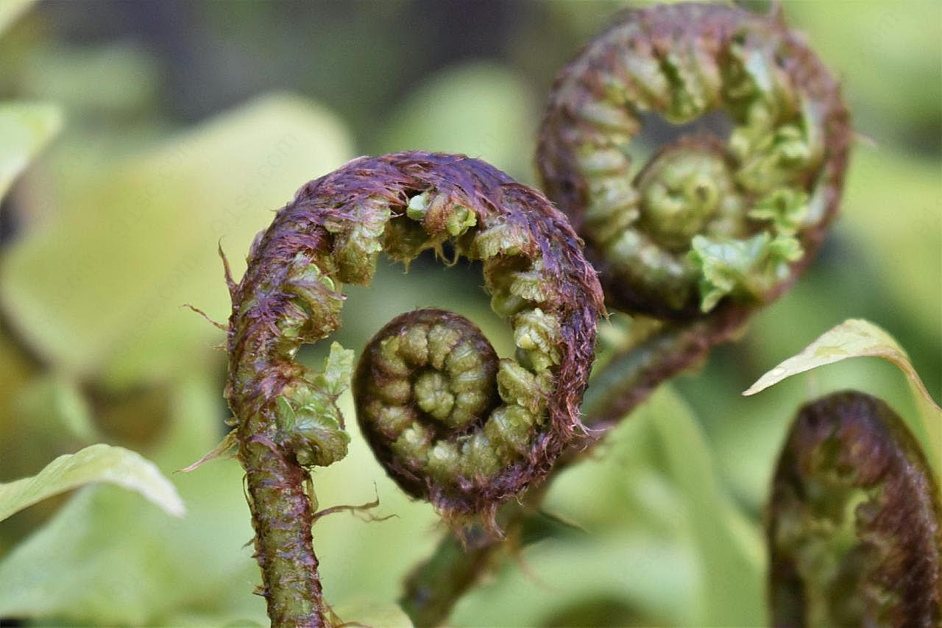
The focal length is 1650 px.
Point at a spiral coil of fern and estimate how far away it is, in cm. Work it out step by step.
Pixel: (411, 355)
Opposite edges: (256, 556), (528, 190)
Size in pixels = sqrt((528 - 256)^2 + (556 - 190)^2) = 456 px
Real size ≈ 3.8 cm
Depth = focal length * real size / size in pixels = 1650 * 3.8 / 456 = 13.8 cm
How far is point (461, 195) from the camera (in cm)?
13.7
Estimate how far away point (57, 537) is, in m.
0.20
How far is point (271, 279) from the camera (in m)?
0.14
